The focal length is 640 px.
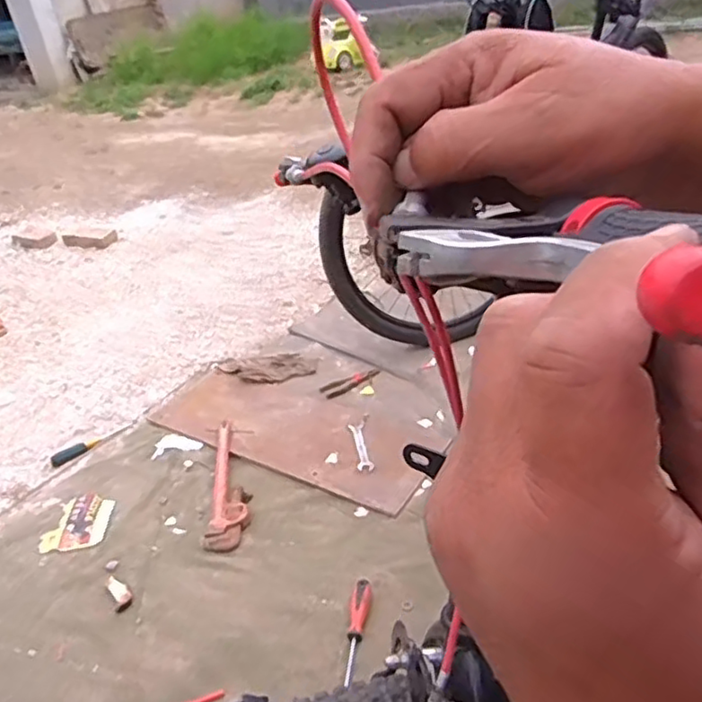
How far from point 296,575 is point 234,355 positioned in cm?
88.3

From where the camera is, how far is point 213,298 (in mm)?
2295

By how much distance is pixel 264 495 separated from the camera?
1.37m

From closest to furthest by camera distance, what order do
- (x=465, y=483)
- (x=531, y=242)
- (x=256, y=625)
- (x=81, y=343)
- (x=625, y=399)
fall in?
(x=625, y=399), (x=465, y=483), (x=531, y=242), (x=256, y=625), (x=81, y=343)

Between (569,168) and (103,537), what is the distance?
1.31 metres

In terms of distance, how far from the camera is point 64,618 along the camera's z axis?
1153 millimetres

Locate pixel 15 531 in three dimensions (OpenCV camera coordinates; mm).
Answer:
(-716, 386, 1372)

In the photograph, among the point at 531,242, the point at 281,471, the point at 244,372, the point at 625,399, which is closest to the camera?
the point at 625,399

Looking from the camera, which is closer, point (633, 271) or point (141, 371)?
point (633, 271)

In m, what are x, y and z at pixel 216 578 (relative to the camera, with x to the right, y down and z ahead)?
(-0.252, 0.427, 1.205)

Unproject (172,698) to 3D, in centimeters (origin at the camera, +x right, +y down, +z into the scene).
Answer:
(-28.2, 55.0, 101.5)

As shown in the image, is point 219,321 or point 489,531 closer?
point 489,531

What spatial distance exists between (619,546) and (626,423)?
23mm

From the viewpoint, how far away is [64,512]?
1408mm

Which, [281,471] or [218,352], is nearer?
[281,471]

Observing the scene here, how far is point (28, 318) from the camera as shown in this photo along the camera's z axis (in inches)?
91.37

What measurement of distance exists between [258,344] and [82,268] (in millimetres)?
1113

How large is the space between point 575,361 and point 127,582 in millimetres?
1267

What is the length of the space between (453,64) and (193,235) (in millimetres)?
2758

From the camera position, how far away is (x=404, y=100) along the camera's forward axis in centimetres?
23.6

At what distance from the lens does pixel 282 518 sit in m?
1.31

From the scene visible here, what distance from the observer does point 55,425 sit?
1.72 meters

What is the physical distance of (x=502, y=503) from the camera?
13.3 cm
